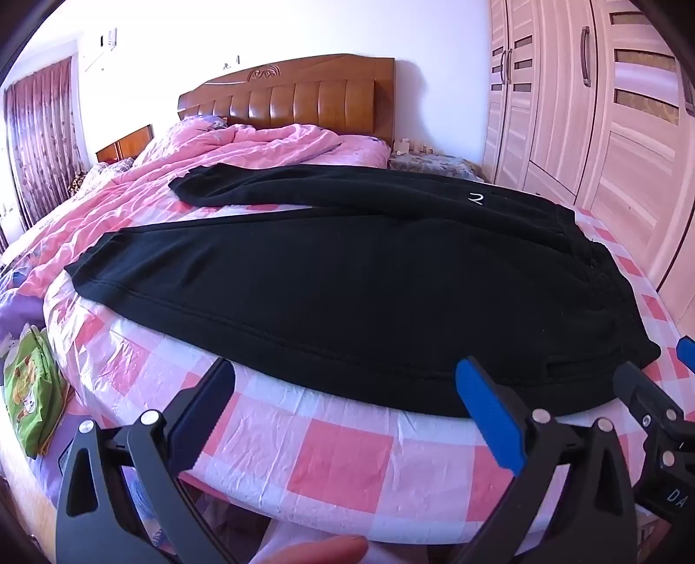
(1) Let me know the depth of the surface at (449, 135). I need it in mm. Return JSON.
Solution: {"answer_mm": 1508}
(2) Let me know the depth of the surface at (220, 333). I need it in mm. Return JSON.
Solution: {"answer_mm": 220}
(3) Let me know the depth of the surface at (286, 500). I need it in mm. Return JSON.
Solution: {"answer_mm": 124}
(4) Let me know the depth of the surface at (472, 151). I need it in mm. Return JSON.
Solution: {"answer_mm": 1533}
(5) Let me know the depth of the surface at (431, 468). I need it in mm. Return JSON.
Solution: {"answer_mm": 137}
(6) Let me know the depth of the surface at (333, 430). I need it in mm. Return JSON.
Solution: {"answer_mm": 162}
